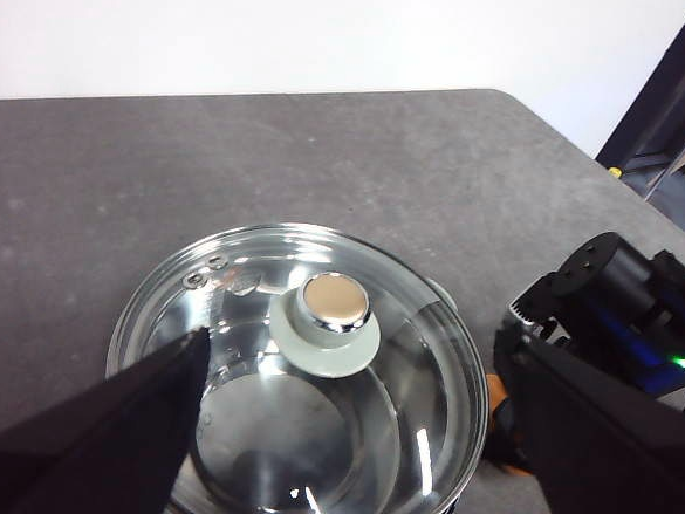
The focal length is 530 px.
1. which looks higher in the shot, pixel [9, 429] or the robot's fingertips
The robot's fingertips.
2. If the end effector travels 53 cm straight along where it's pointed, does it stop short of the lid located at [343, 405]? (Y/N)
N.
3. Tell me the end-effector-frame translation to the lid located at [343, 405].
Left 0.9 cm, then down 22.0 cm, then forward 25.3 cm.
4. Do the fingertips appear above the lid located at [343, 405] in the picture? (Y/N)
Y.
